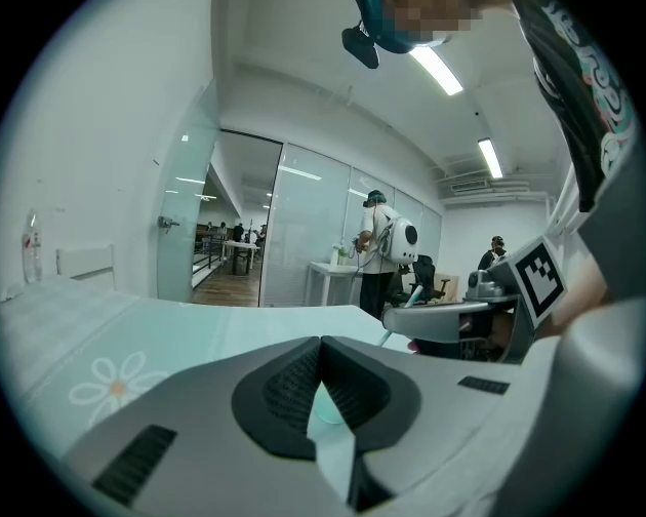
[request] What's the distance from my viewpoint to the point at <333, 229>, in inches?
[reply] It's 89.2 inches away.
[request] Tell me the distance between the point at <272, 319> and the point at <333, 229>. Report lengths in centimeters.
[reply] They're about 197.4 centimeters apart.
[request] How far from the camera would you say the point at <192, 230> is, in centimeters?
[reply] Around 142.4 centimeters.
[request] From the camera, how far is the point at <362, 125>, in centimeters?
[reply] Around 226.9 centimeters.
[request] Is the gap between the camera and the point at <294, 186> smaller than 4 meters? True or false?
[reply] True.
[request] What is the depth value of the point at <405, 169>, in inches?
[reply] Its depth is about 112.9 inches.
